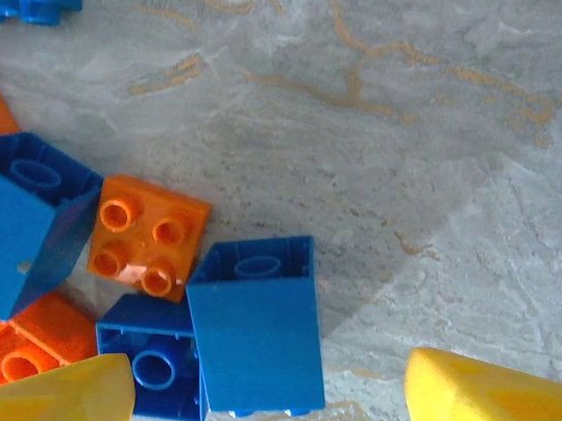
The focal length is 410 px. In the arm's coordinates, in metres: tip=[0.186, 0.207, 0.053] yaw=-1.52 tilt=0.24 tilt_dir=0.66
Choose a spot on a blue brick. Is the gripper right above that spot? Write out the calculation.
Blue brick: pixel (255, 327)
Where the gripper would land: (274, 348)
Gap right in the image ≈ -0.005 m
Gap up in the image ≈ 0.006 m
Image right, in the arm's axes = (cos(yaw), sin(yaw)) = (cos(-1.52), sin(-1.52)) = (0.051, -0.999)
Image up, in the arm's axes = (-sin(yaw), cos(yaw)) = (0.999, 0.051)
Move = gap right × image right + gap up × image up = -0.005 × (0.051, -0.999) + 0.006 × (0.999, 0.051) = (0.006, 0.005) m
Goal = tip + move = (0.186, 0.207) + (0.006, 0.005) = (0.192, 0.212) m
Length of the move = √(0.006² + 0.005²) = 0.008 m
Lined up (within 0.02 m)? 0.008 < 0.02, so yes
